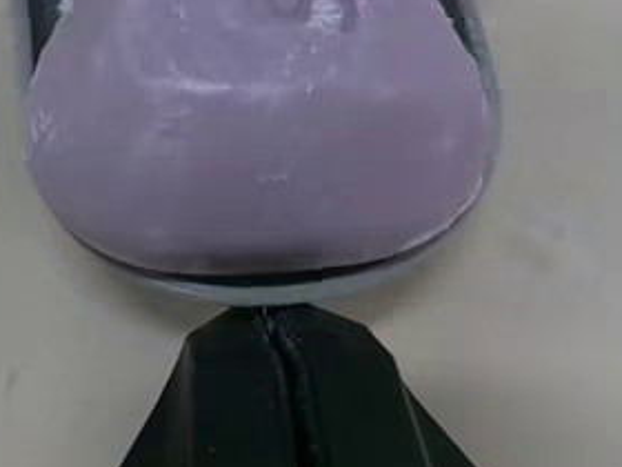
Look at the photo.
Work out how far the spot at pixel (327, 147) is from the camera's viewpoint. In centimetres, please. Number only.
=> 8.2
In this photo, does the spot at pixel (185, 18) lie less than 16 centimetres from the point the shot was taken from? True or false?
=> true
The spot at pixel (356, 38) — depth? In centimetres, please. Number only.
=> 8.4
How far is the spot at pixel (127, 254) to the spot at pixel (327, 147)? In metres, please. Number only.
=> 0.022
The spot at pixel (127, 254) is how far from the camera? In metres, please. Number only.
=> 0.083
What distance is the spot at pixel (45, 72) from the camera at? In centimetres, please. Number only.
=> 8.4
